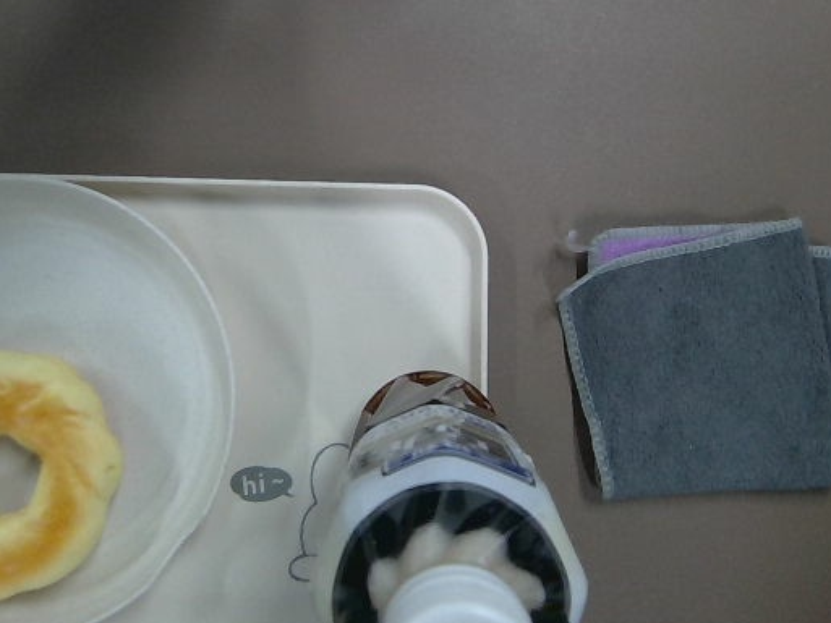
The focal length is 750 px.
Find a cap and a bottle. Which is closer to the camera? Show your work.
Cap: pixel (449, 597), depth ≈ 17.0 cm
Bottle: pixel (417, 554), depth ≈ 19.3 cm
Compare the depths: 17.0 < 19.3
Closer: cap
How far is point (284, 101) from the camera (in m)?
0.373
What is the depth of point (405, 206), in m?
0.369
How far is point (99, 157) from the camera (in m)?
0.366
